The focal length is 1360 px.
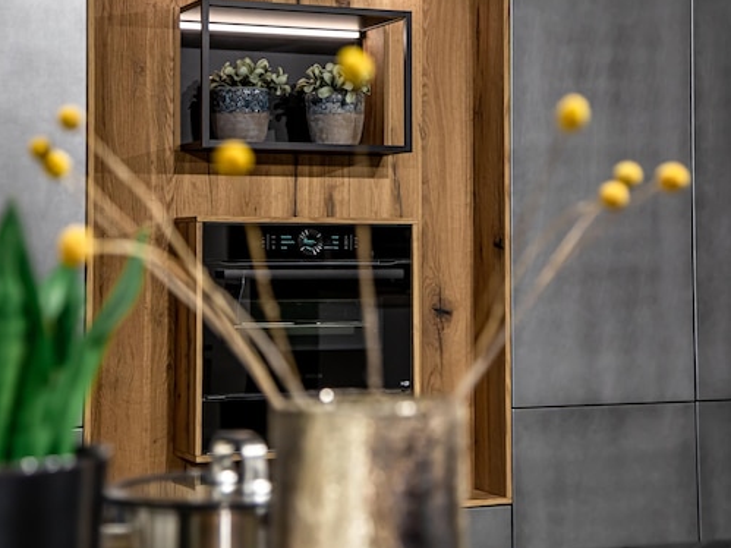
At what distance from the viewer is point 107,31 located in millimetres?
3540

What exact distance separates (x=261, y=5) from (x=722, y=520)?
6.46 ft

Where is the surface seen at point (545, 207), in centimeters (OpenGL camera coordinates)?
(49, 18, -369)

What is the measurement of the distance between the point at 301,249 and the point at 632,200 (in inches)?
34.9

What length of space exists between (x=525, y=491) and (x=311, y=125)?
45.3 inches

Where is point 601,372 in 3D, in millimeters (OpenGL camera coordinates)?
(659, -277, -3777)

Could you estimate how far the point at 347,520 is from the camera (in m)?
0.92

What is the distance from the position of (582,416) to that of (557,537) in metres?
0.34

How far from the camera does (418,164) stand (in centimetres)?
387

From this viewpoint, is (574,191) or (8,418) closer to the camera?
(8,418)

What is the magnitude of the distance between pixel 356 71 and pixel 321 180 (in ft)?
9.37

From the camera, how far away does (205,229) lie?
11.4ft

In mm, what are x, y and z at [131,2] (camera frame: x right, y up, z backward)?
(-615, 713, -3571)

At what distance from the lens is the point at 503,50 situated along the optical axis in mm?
3708

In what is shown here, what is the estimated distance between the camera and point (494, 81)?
3.77 m

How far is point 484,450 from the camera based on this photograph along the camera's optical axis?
383 centimetres

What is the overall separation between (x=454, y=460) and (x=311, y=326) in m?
2.60

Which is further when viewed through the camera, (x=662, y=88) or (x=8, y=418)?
(x=662, y=88)

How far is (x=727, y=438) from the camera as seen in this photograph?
3.91 m

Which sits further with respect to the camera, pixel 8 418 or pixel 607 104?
pixel 607 104

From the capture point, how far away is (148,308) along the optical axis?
3.58m
